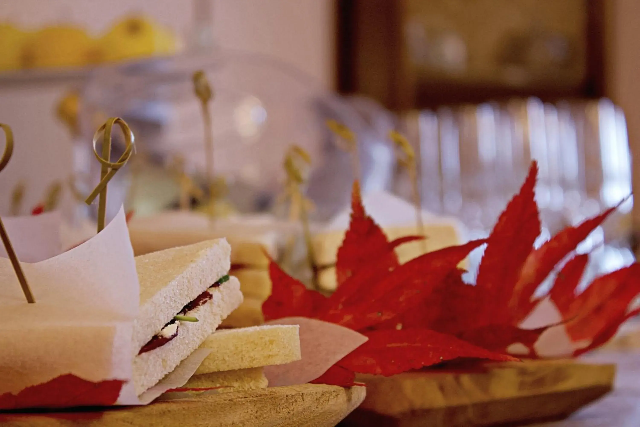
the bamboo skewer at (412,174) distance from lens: 21.8 inches.
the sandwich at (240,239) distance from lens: 23.2 inches.
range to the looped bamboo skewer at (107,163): 16.3 inches.
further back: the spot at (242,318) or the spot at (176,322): The spot at (242,318).
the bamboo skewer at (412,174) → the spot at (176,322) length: 7.6 inches.
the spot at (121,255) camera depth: 15.5 inches.
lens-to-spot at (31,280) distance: 16.3 inches.
